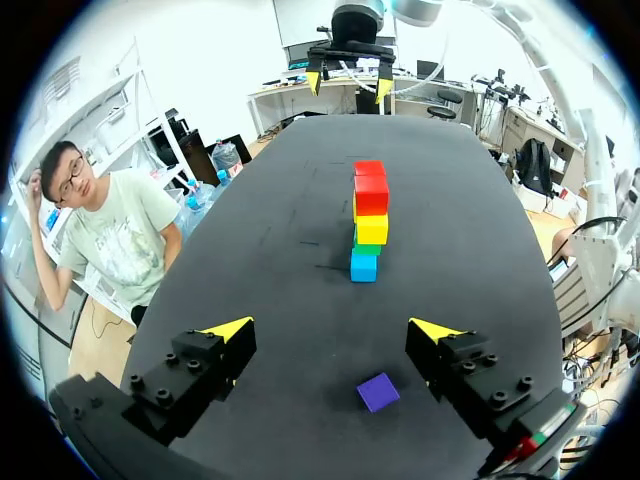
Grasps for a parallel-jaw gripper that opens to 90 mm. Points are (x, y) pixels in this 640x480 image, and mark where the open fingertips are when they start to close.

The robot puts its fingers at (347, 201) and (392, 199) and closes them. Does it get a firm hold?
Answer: Yes

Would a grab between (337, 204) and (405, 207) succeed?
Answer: Yes

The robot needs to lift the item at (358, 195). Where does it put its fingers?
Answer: [[346, 204], [396, 207]]

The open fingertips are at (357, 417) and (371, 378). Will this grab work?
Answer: No

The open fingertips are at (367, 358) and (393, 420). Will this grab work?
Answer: Yes

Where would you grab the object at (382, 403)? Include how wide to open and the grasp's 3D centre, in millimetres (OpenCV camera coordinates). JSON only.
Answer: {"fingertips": [[353, 404], [399, 379]], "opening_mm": 52, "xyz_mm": [47, 147, 168]}

